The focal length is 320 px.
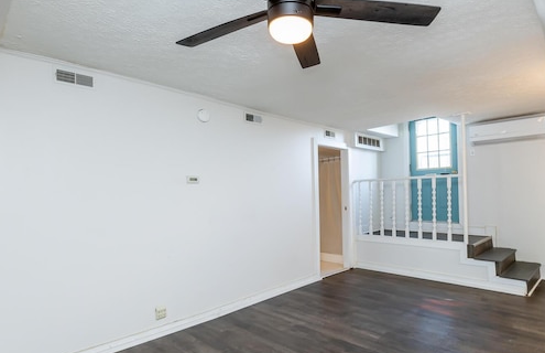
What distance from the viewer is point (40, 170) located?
2483 mm

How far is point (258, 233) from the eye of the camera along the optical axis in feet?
12.7

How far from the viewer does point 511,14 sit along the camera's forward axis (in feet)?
6.14

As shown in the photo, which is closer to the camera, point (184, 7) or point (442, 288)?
point (184, 7)

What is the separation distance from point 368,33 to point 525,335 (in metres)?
2.84

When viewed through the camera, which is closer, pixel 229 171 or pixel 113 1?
pixel 113 1

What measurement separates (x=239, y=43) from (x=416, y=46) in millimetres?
1281

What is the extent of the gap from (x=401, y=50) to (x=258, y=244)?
259 centimetres

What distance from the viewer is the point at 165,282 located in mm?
3046

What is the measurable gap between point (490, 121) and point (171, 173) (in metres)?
4.46

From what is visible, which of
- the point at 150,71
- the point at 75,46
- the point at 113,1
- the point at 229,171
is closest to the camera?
the point at 113,1

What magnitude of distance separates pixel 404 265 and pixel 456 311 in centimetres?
151

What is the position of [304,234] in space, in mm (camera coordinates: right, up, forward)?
(466, -831, 4468)

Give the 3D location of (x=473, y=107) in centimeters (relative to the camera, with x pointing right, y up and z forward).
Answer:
(253, 86, 387)

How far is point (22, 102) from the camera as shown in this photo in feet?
8.01

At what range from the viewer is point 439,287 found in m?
4.01

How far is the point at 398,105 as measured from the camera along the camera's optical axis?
3.77 meters

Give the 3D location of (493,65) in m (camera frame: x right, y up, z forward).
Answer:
(1.87, 0.93, 2.61)

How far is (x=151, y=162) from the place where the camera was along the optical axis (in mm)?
3040

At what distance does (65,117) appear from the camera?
8.56 ft

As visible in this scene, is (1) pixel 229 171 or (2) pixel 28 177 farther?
(1) pixel 229 171

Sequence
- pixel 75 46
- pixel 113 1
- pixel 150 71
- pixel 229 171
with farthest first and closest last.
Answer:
1. pixel 229 171
2. pixel 150 71
3. pixel 75 46
4. pixel 113 1

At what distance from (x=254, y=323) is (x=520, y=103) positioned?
3.97 m
